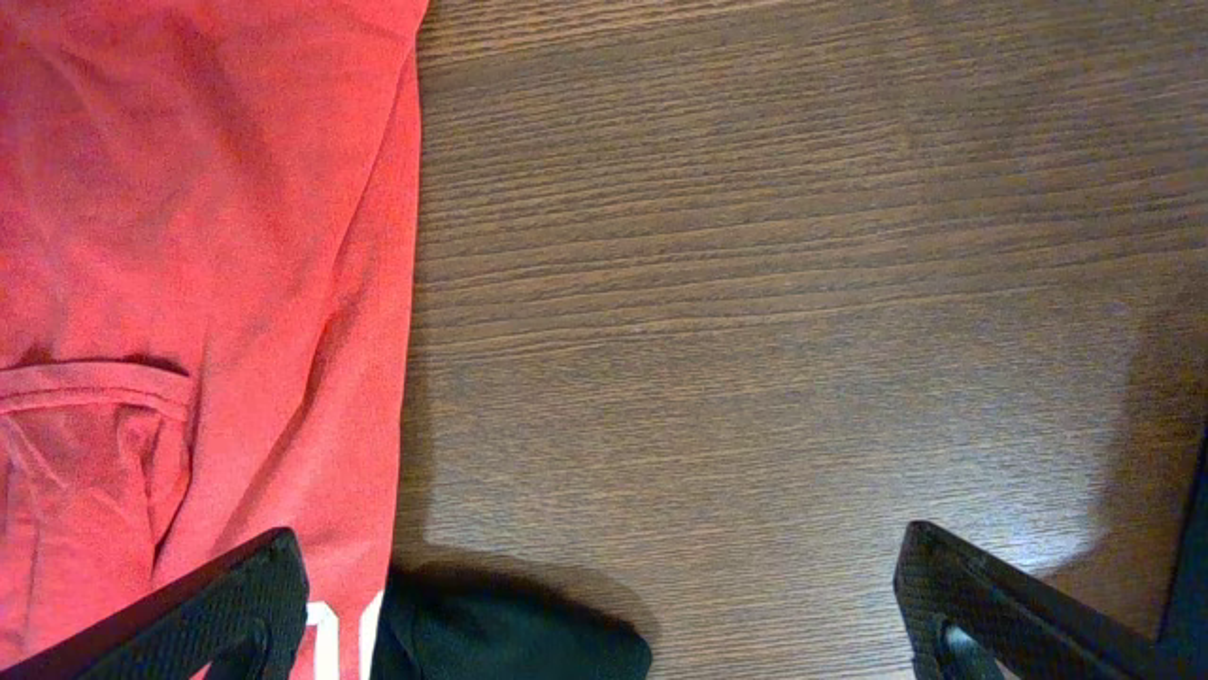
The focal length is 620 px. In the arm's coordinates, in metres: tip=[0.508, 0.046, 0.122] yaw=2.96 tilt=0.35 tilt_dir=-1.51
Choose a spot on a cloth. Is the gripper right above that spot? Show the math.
Cloth: pixel (467, 629)
Spot straight below the gripper: (633, 393)
Gap right in the image ~ -0.059 m
Gap up in the image ~ -0.088 m
Image right, in the arm's axes = (cos(yaw), sin(yaw)) = (cos(2.96), sin(2.96)) = (-0.984, 0.181)
Image up, in the arm's axes = (-sin(yaw), cos(yaw)) = (-0.181, -0.984)
Move = gap right * image right + gap up * image up = -0.059 * (-0.984, 0.181) + (-0.088) * (-0.181, -0.984) = (0.074, 0.076) m
New position = tip + move = (0.508, 0.046) + (0.074, 0.076) = (0.582, 0.122) m
Distance to move = sqrt(0.074**2 + 0.076**2) = 0.106 m
Lined up (within 0.02 m)? 0.106 >= 0.02, so no
